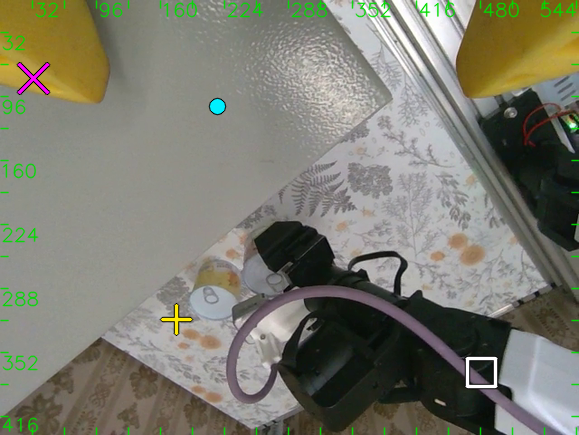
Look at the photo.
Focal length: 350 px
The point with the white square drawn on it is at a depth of 22.7 cm.
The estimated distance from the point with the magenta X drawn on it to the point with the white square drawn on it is 27.0 cm.
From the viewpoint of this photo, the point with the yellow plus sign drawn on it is 65.3 cm away.
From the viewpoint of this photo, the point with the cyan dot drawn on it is 10.8 cm away.
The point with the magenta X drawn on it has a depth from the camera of 7.4 cm.
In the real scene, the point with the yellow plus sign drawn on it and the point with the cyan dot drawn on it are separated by 61.6 cm, point to point.
